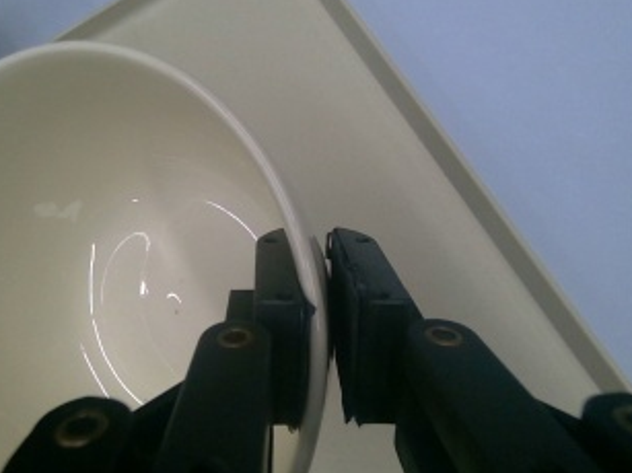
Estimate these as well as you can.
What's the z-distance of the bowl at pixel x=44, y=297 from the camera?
6.3 inches
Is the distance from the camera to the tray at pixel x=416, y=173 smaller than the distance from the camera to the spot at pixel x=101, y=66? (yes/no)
no
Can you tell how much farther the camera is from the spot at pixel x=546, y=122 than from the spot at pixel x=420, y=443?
7.0 inches
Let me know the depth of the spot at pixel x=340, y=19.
9.9 inches
